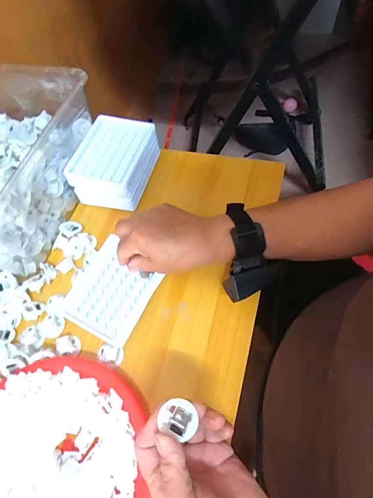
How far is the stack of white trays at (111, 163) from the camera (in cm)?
50.4
